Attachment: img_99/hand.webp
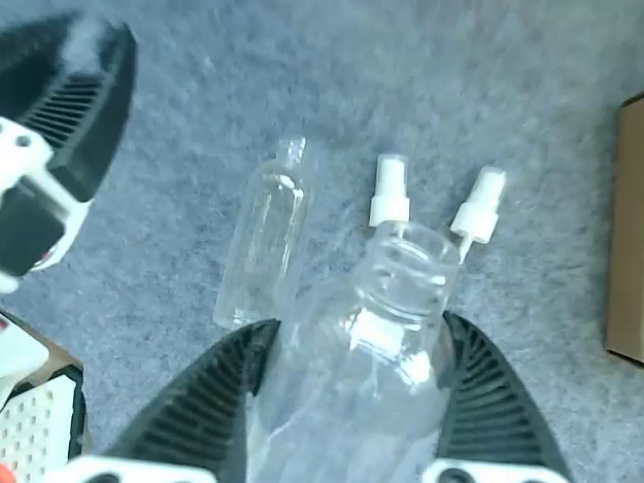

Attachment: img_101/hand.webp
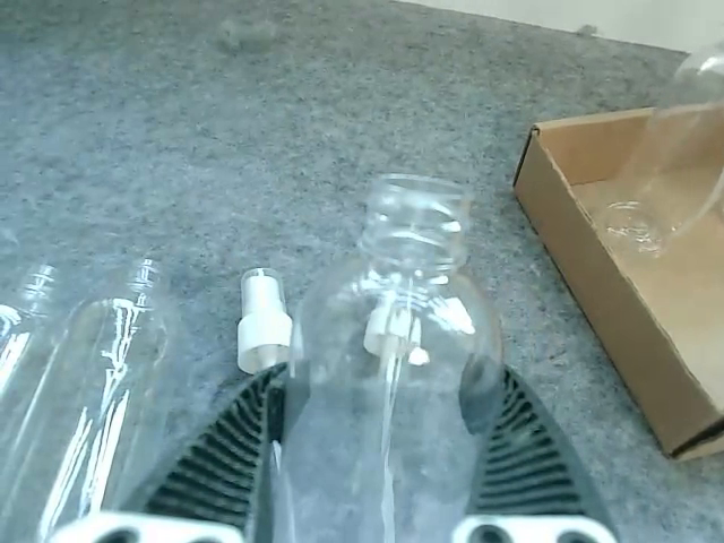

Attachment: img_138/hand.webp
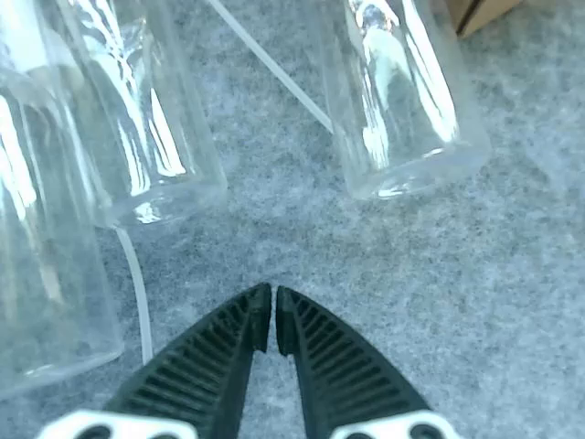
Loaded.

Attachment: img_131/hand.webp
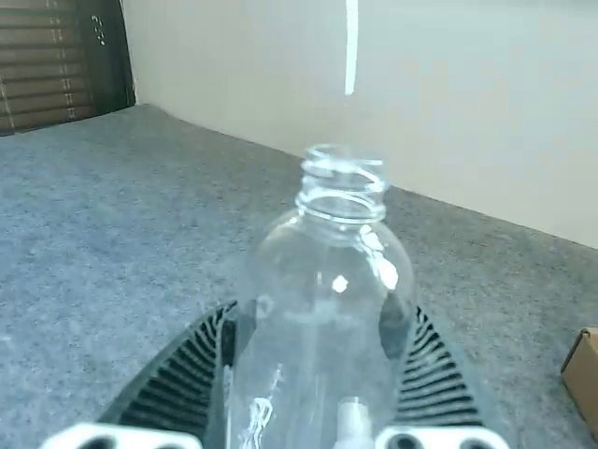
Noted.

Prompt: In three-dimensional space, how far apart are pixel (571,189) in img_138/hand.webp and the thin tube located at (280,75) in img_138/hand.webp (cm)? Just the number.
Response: 11

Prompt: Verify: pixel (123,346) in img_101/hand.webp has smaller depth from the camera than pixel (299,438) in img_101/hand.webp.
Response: No

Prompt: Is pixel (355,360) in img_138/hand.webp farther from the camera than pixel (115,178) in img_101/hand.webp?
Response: No

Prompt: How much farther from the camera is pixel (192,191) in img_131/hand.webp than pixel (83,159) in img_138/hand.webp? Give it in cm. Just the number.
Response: 33

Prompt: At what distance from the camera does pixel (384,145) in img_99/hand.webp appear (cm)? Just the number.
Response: 28

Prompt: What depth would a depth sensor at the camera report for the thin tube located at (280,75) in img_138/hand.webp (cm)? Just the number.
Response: 15

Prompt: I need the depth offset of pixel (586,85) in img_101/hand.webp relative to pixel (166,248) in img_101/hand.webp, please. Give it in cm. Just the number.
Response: 10

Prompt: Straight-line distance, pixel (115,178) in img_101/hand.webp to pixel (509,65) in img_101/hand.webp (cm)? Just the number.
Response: 26

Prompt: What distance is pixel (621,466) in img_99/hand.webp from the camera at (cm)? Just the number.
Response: 27

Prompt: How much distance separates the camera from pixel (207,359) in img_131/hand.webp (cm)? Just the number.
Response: 9

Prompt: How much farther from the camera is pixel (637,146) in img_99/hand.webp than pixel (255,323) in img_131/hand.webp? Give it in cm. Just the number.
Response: 15

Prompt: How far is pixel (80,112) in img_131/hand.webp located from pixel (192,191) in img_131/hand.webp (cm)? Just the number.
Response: 35

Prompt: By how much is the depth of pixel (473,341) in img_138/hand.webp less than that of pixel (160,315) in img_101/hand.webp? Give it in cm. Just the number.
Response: 8

